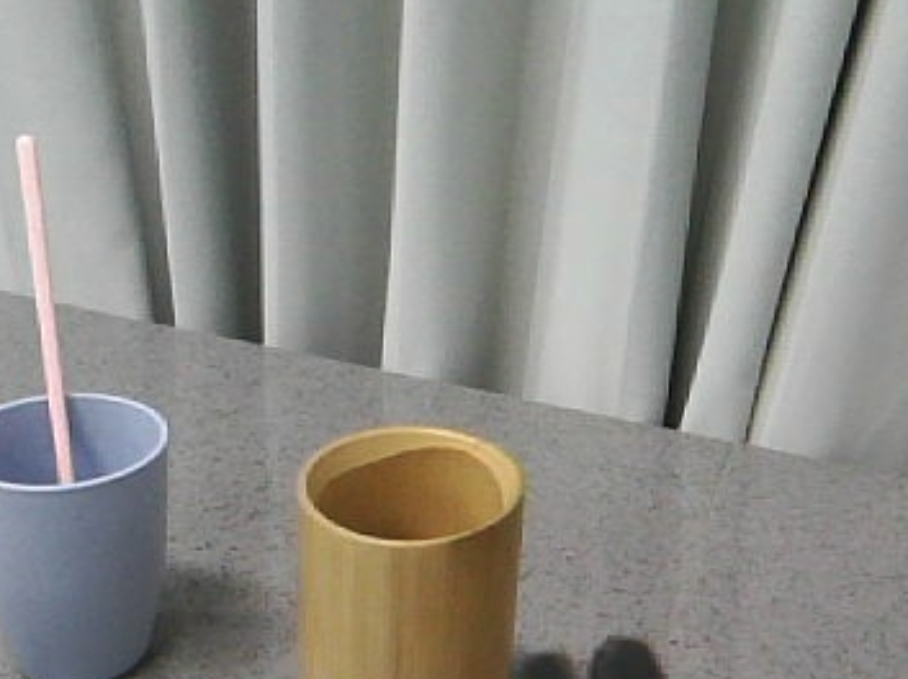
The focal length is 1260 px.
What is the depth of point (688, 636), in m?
0.593
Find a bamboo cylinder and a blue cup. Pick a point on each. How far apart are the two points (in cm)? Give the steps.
Bamboo cylinder: at (412, 510), depth ≈ 49.0 cm
Blue cup: at (68, 556), depth ≈ 47.9 cm
Gap across the image ≈ 12.9 cm
Depth gap = 49.0 - 47.9 = 1.1 cm
Distance = √(gap across the image² + depth gap²) = √(12.9² + 1.1²) = 12.9 cm
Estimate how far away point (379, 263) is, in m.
0.838
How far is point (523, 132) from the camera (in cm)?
76.4
